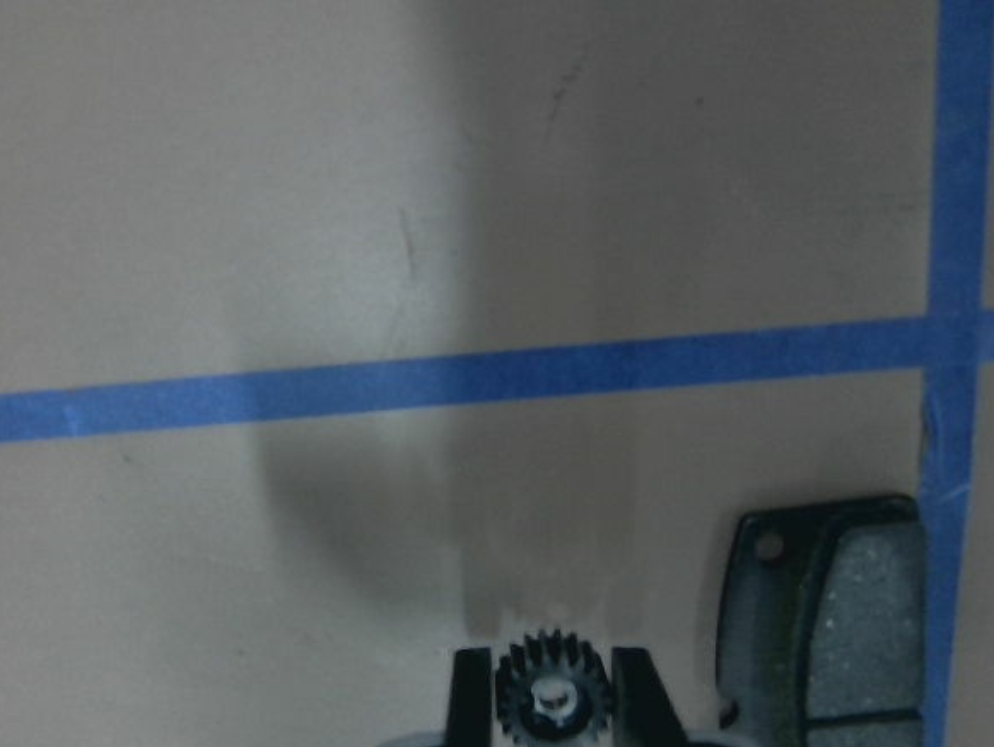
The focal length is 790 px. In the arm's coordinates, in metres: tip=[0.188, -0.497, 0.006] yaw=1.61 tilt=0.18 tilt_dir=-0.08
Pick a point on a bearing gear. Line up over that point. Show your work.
Bearing gear: at (554, 693)
Where the gripper would land: (550, 696)
Offset right in the image ≈ 0.000 m
Offset up in the image ≈ 0.007 m
Image right, in the arm's axes = (cos(yaw), sin(yaw)) = (cos(1.61), sin(1.61)) = (-0.039, 0.999)
Image up, in the arm's axes = (-sin(yaw), cos(yaw)) = (-0.999, -0.039)
Move = offset right × image right + offset up × image up = 0.000 × (-0.039, 0.999) + 0.007 × (-0.999, -0.039) = (-0.007, 0.000) m
Goal = tip + move = (0.188, -0.497) + (-0.007, 0.000) = (0.181, -0.497) m
Distance to move = √((-0.007)² + 0.000²) = 0.007 m
Already lined up (within 0.02 m)? 0.007 < 0.02, so yes
